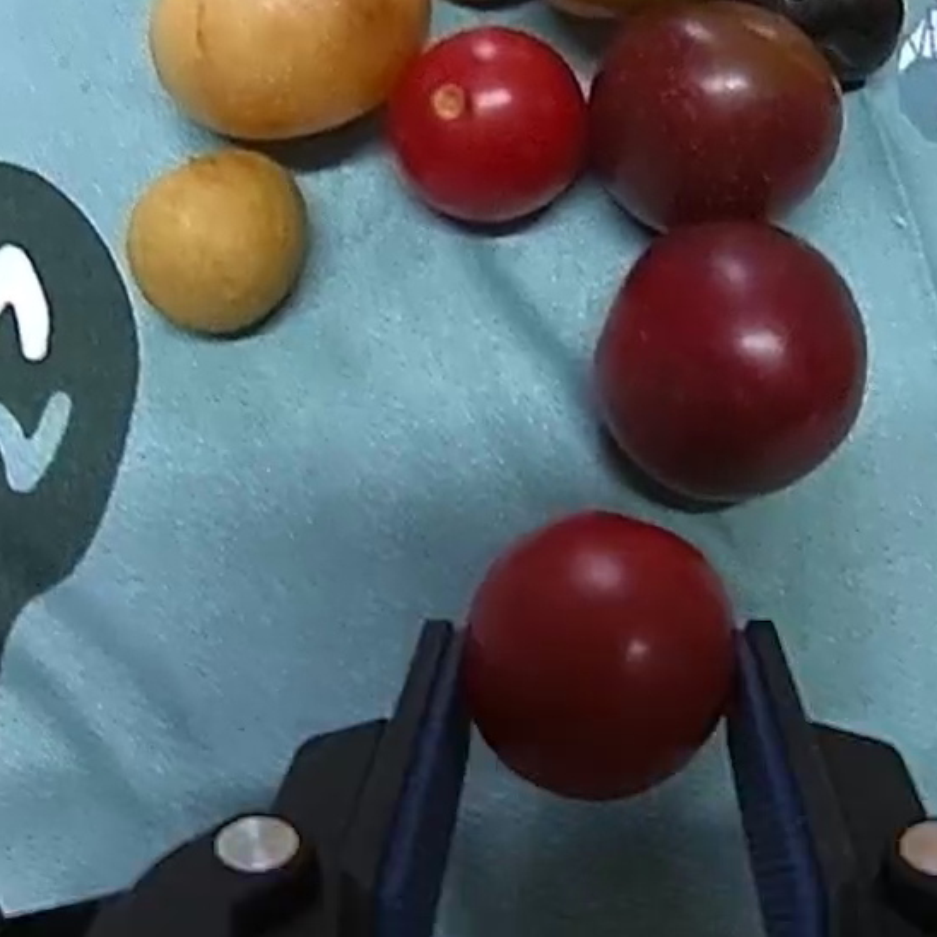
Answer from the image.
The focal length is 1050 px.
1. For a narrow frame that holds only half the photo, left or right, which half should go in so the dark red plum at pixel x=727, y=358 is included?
right
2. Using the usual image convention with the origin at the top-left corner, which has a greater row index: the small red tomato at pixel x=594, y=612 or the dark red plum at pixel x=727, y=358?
the small red tomato
